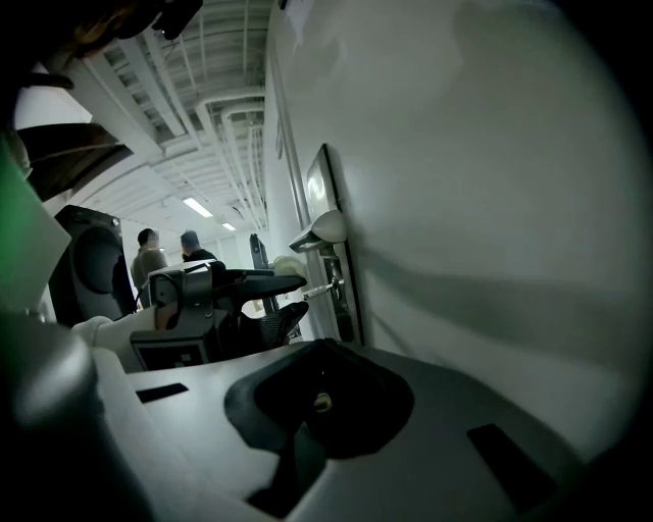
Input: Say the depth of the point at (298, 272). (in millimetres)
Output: 591 millimetres
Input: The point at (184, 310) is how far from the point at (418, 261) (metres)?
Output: 0.190 metres
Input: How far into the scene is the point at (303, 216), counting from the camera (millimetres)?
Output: 364 millimetres
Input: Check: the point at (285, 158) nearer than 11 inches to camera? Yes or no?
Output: no
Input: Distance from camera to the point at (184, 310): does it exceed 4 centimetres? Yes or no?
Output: yes
